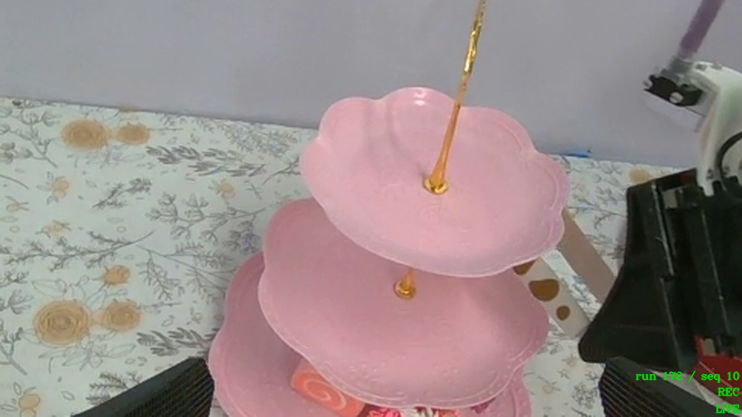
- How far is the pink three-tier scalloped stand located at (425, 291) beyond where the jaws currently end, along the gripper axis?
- ~21.2cm
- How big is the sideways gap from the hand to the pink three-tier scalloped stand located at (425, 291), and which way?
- 0.6cm to the right
